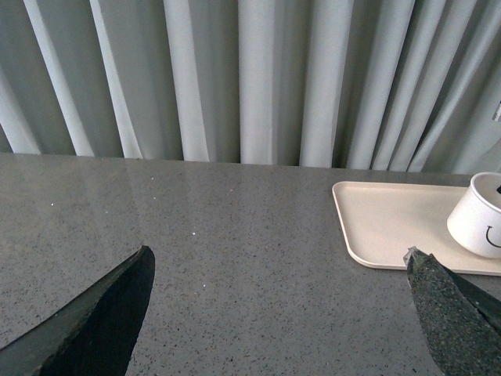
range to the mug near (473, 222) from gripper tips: 42.1 centimetres
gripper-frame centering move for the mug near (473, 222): right by 28.8 centimetres / down by 17.0 centimetres
